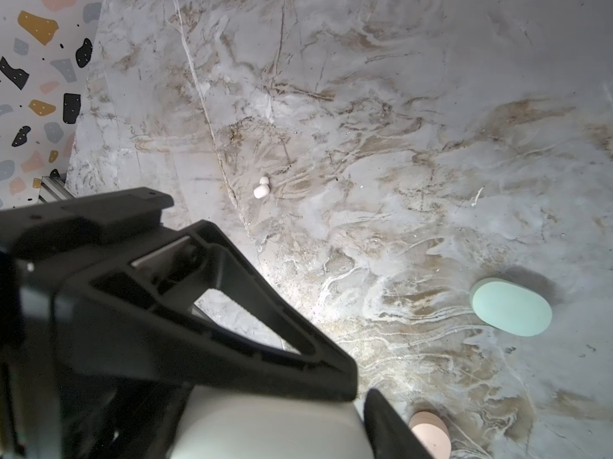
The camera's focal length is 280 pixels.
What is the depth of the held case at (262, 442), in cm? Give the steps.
Real size ≈ 5.3 cm
Edge pixels: (174, 442), (369, 442)
Apparent size = 369 - 174 = 195 px
Depth = focal length * real size / apparent size = 280 * 5.3 / 195 = 7.6 cm
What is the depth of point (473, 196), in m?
0.279
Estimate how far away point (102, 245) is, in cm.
8.2
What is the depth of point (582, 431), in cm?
26.2
